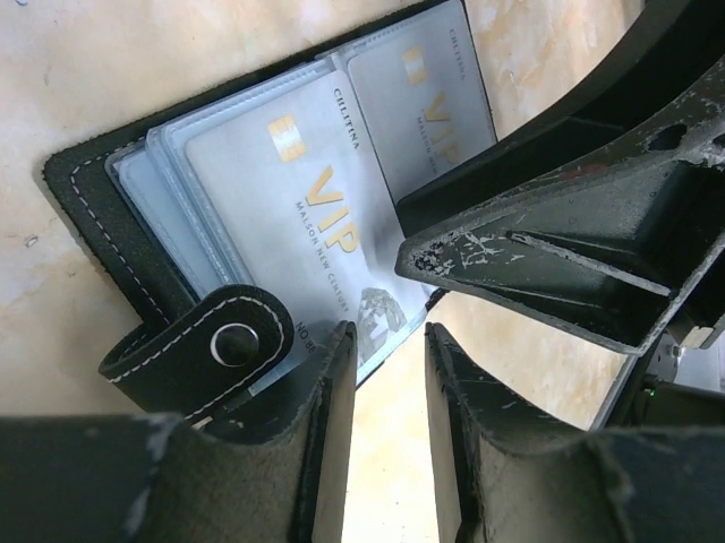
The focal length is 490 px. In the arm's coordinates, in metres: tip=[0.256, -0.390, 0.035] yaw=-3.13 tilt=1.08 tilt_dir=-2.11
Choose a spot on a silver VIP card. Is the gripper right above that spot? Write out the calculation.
Silver VIP card: pixel (286, 166)
Going straight down, the gripper lands at: (365, 331)
Gap right in the picture ≈ -0.031 m
Gap up in the picture ≈ 0.047 m
Picture right, in the arm's axes = (cos(yaw), sin(yaw)) = (cos(-3.13), sin(-3.13)) = (-1.000, -0.012)
Picture up, in the arm's axes = (-sin(yaw), cos(yaw)) = (0.012, -1.000)
Move = gap right × picture right + gap up × picture up = -0.031 × (-1.000, -0.012) + 0.047 × (0.012, -1.000) = (0.032, -0.047) m
Goal = tip + move = (0.256, -0.390) + (0.032, -0.047) = (0.288, -0.437) m
Length of the move = √(0.032² + (-0.047)²) = 0.057 m
Lined up (within 0.02 m)? 0.057 ≥ 0.02, so no
